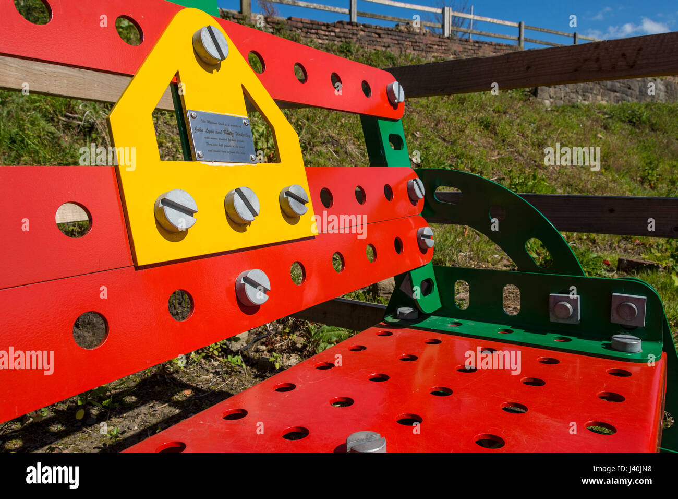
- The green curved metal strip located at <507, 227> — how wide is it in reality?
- about 8.2 cm
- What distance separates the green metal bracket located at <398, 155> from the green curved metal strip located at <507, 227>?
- about 21.4 cm
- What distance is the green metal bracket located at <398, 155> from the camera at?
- about 108.3 cm
